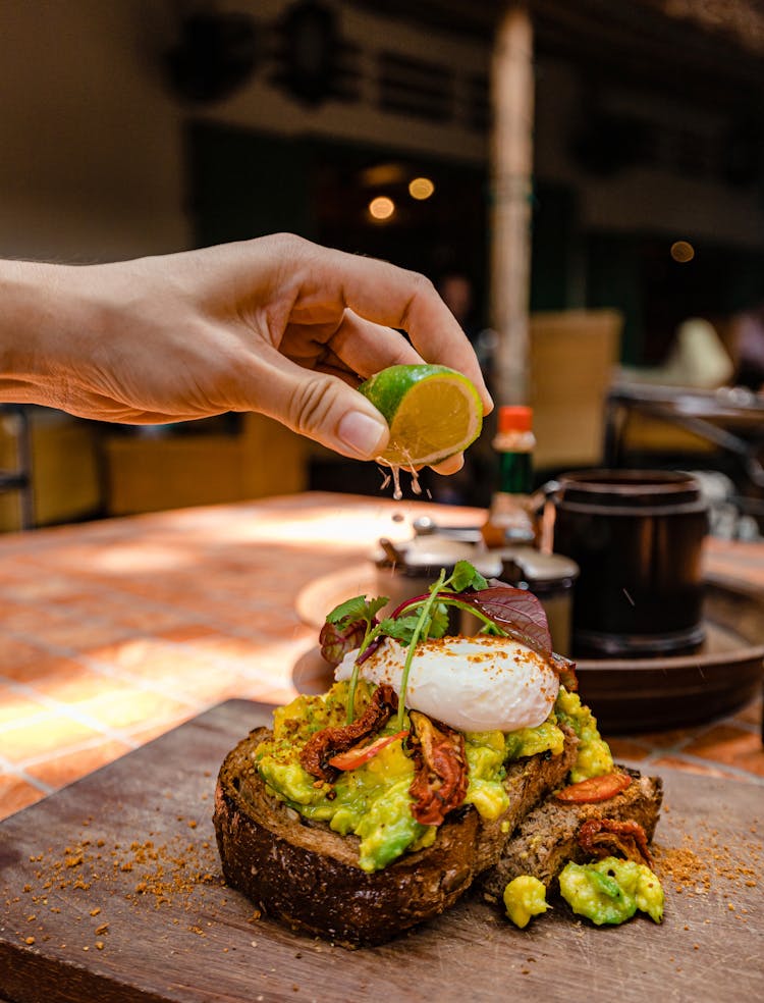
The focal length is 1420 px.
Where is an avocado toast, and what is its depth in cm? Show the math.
Location: (400, 764)
Edge pixels: (254, 899), (547, 633)
Span in pixels = √((547 − 254)² + (899 − 633)²) = 396 px
True span ≈ 12.0 cm
Depth = focal length × true span ÷ span in pixels = 1420 × 12.0 ÷ 396 = 43.0 cm
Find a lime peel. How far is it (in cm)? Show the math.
Location: (425, 413)
Edge pixels: (361, 384), (477, 435)
Span in pixels = √((477 − 361)² + (435 − 384)²) = 127 px
True span ≈ 3.8 cm
Depth = focal length × true span ÷ span in pixels = 1420 × 3.8 ÷ 127 = 42.5 cm
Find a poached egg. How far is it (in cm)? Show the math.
Location: (467, 680)
Edge pixels: (340, 662), (556, 694)
Span in pixels = √((556 − 340)² + (694 − 662)²) = 218 px
True span ≈ 6.6 cm
Depth = focal length × true span ÷ span in pixels = 1420 × 6.6 ÷ 218 = 43.0 cm
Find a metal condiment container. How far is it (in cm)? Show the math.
Location: (427, 568)
Edge pixels: (377, 570), (501, 567)
Span in pixels = √((501 − 377)² + (570 − 567)²) = 124 px
True span ≈ 5.1 cm
Depth = focal length × true span ÷ span in pixels = 1420 × 5.1 ÷ 124 = 58.4 cm
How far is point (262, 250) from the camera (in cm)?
44.3
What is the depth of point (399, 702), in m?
0.43
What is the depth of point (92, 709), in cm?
59.3
